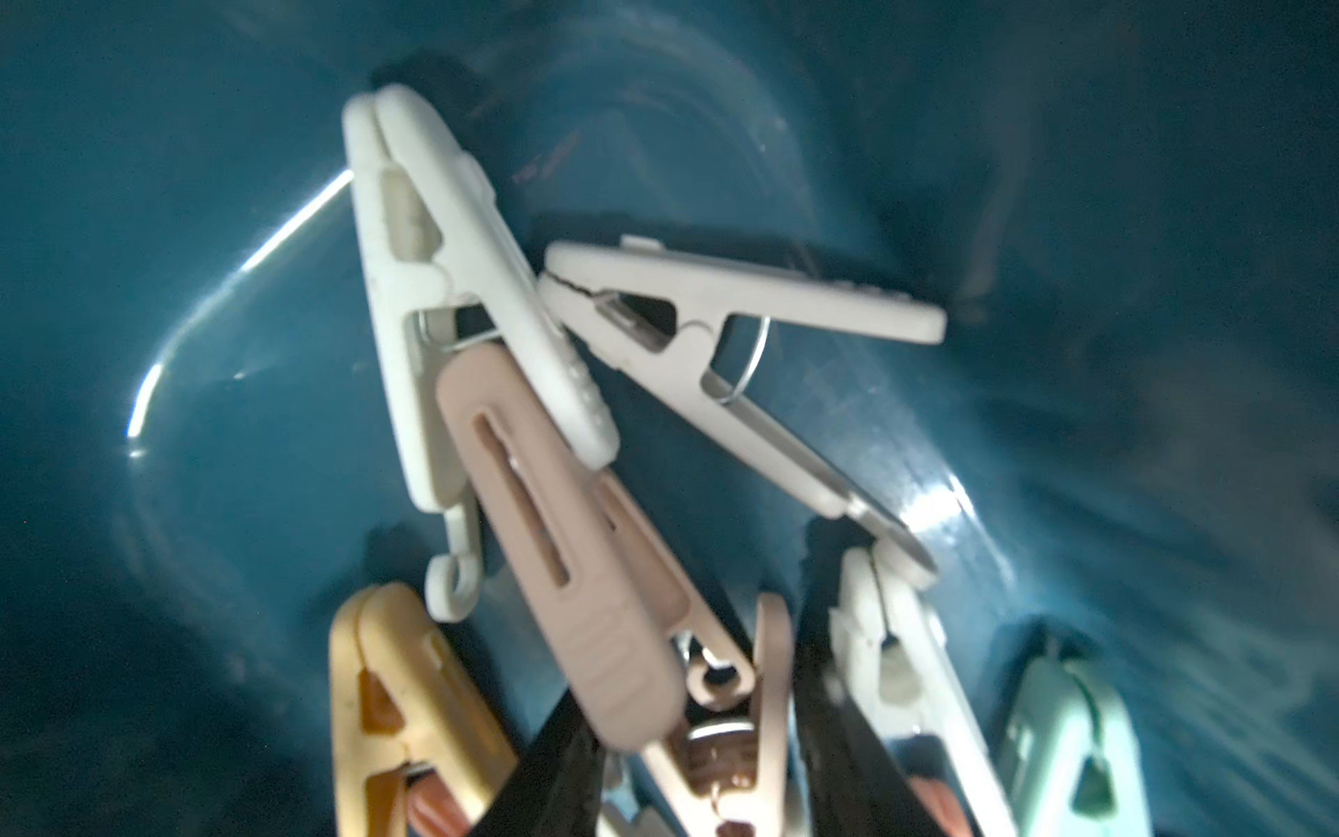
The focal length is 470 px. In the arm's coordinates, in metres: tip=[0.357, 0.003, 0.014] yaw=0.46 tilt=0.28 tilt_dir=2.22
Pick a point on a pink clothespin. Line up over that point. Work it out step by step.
Pink clothespin: at (724, 768)
Going straight down, the gripper lands at: (693, 676)
Gap right in the image ≈ 0.007 m
Gap up in the image ≈ -0.011 m
Image right, in the arm's axes = (cos(yaw), sin(yaw)) = (cos(0.46), sin(0.46)) = (0.896, 0.444)
Image up, in the arm's axes = (-sin(yaw), cos(yaw)) = (-0.444, 0.896)
Move = gap right × image right + gap up × image up = 0.007 × (0.896, 0.444) + (-0.011) × (-0.444, 0.896) = (0.011, -0.007) m
Target = tip + move = (0.357, 0.003) + (0.011, -0.007) = (0.368, -0.004) m
Length of the move = √(0.011² + (-0.007)²) = 0.013 m
Lined up before moving (within 0.02 m)? 0.013 < 0.02, so yes
